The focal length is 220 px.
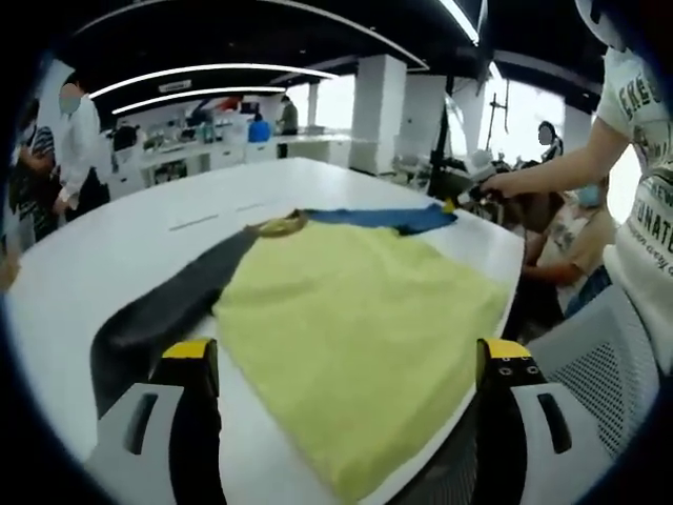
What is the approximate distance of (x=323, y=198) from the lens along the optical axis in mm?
592

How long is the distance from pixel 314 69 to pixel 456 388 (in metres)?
6.245

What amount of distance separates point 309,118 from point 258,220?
5.942 m

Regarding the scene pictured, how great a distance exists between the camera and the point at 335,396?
0.530 ft

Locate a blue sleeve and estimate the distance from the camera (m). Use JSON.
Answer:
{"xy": [389, 219], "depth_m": 0.493}

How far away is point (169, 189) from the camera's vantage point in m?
0.637

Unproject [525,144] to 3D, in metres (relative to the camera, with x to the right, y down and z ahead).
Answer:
(2.974, -1.716, 2.502)

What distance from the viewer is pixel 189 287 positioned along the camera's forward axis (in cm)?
24.5

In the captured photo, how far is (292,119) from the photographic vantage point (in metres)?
3.918

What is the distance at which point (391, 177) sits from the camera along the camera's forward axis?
391.9 centimetres

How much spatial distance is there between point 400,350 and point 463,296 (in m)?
0.141

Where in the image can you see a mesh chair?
(589,358)

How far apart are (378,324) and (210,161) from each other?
2.300m

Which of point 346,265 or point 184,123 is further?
point 184,123

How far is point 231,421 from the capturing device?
0.126 meters

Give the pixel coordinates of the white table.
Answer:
(126,237)

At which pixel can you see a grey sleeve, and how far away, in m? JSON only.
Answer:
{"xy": [158, 305], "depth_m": 0.204}

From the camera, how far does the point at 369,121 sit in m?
3.716

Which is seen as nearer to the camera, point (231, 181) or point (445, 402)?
point (445, 402)

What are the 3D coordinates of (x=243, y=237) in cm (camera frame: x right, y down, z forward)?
(-18.4, -2.0, 37.1)

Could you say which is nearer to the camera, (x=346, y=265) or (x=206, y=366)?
(x=206, y=366)
